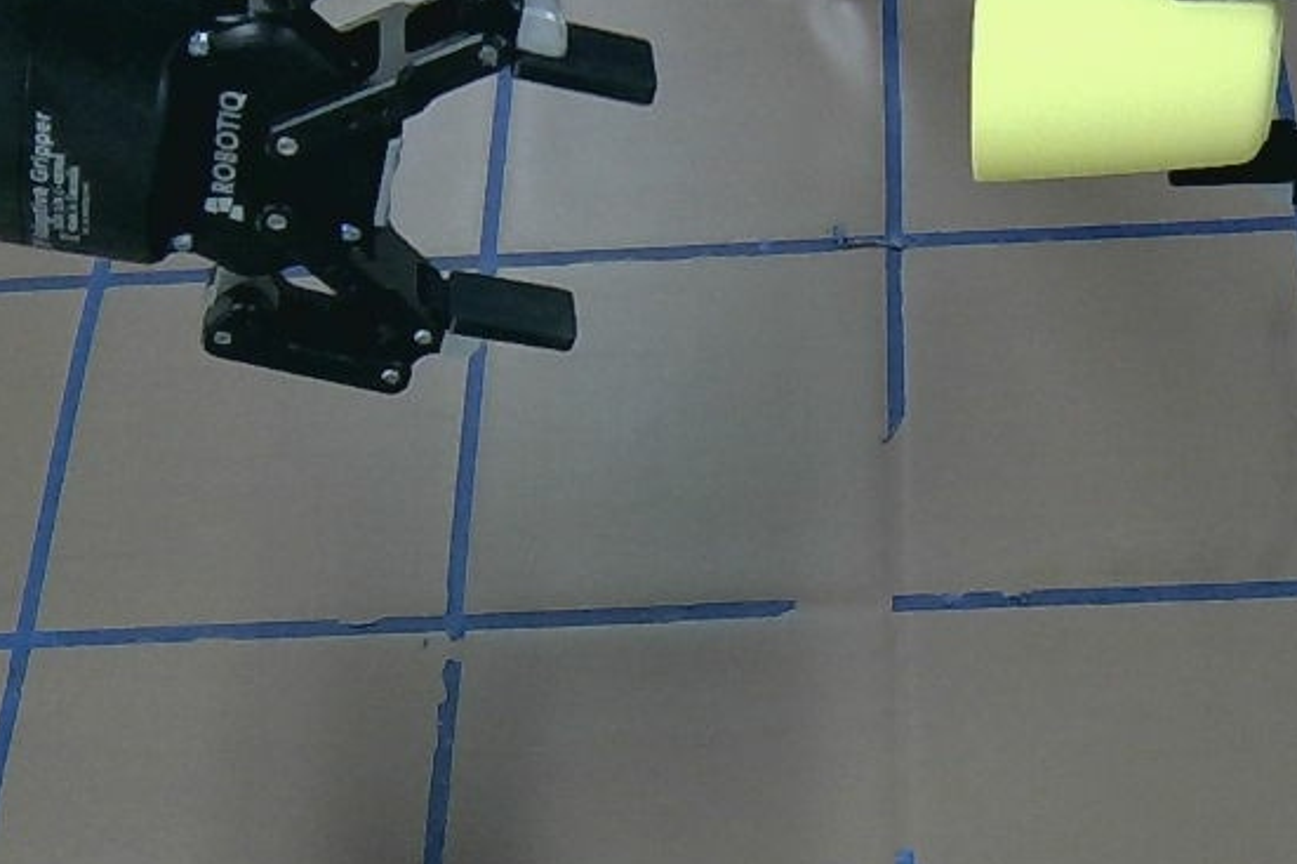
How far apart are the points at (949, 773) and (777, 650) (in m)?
0.11
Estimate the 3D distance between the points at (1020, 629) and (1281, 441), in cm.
18.5
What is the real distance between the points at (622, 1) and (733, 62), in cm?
9.8
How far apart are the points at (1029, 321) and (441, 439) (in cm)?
34.5
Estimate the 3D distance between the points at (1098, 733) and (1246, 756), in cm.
7.5
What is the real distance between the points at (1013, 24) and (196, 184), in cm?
22.3
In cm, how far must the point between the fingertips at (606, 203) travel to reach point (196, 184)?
10.9
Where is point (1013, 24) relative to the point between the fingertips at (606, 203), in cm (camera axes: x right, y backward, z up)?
11.5, 1.8, 4.5
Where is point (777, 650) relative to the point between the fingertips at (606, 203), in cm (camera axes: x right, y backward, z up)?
2.8, -40.2, -13.3
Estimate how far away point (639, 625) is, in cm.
88.8
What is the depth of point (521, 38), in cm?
41.7
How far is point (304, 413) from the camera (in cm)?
95.4
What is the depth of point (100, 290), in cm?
99.8
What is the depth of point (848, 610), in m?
0.89
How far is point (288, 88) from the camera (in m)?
0.41
